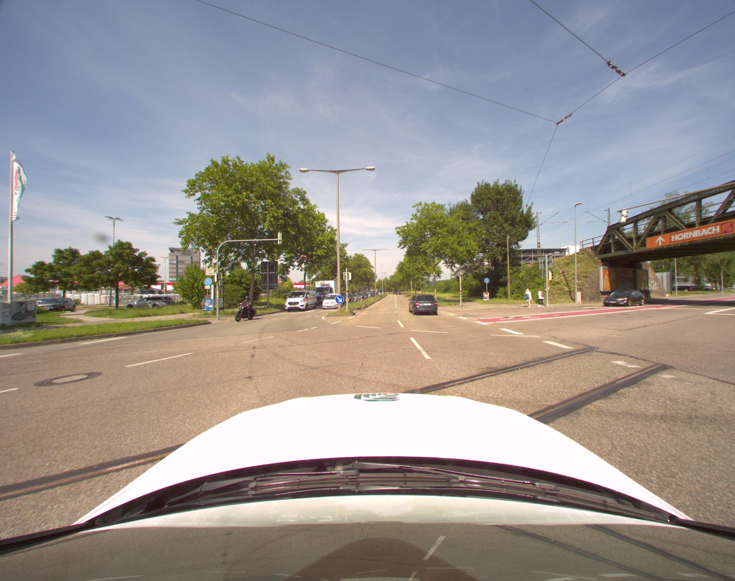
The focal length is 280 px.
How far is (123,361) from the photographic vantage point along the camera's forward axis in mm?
6722

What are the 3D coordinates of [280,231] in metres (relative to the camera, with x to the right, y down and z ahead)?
(-7.62, -4.74, 22.86)

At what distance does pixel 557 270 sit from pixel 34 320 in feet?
151

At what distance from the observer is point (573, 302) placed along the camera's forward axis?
28.5 metres

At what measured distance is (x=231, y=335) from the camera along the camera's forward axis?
36.1ft

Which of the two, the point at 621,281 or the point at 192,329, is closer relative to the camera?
the point at 192,329

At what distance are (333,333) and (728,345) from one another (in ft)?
37.1

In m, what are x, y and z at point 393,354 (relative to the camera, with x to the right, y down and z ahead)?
(0.52, 1.60, 6.84)

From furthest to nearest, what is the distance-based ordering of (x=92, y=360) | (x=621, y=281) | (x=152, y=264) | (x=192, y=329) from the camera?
(x=621, y=281) → (x=152, y=264) → (x=192, y=329) → (x=92, y=360)

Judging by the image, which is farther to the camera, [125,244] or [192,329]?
[125,244]

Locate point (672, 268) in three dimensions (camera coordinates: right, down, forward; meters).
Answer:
(59.32, -3.95, 54.36)

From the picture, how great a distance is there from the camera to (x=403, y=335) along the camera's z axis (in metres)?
9.86

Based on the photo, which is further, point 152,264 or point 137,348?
point 152,264

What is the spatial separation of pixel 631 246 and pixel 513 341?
30.8m

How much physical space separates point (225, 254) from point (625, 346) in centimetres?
2679

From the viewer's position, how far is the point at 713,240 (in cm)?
2112

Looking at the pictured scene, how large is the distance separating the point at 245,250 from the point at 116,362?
21.7 meters

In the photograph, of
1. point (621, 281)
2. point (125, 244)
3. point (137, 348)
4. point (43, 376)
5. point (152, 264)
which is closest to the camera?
point (43, 376)

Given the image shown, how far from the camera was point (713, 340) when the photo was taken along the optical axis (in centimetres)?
785

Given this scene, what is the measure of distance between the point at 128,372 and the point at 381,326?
8.97 m

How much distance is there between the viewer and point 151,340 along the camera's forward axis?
33.0 ft

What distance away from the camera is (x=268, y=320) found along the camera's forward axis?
16.9 meters

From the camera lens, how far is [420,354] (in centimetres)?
675
